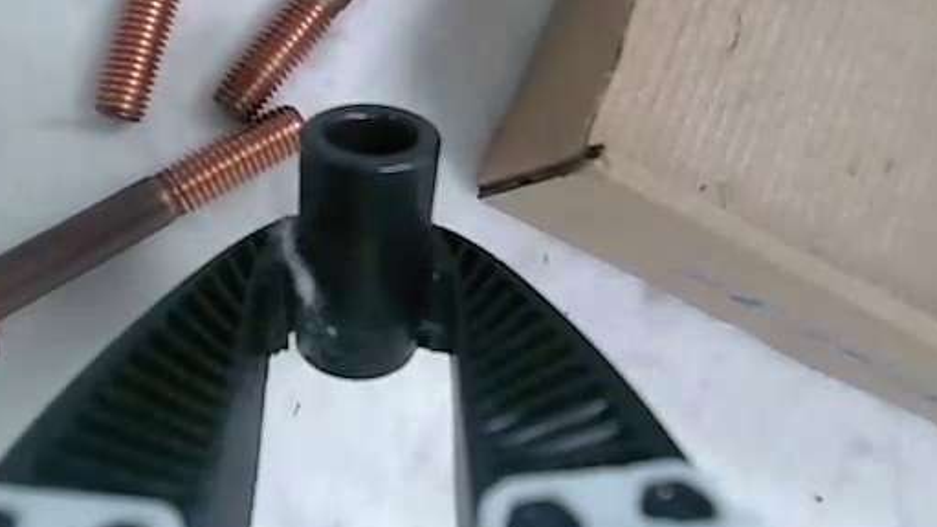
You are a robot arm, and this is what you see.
the black sleeve camera range: 11.7 centimetres
the black sleeve_width: 2.2 centimetres
the black sleeve major axis length: 4.3 centimetres
